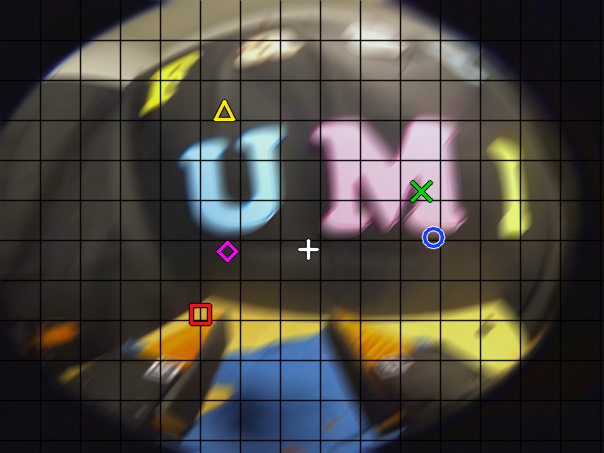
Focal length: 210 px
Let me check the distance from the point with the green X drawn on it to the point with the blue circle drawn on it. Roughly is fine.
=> 137 mm
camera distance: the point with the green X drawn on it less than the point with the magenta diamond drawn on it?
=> Yes
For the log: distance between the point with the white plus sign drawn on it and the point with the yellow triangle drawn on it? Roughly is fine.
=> 563 mm
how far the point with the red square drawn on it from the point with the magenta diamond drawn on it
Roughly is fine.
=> 294 mm
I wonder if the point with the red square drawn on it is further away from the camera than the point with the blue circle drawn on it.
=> Yes
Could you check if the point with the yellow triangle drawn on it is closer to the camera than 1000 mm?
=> Yes
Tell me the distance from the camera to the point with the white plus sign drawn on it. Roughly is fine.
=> 541 mm
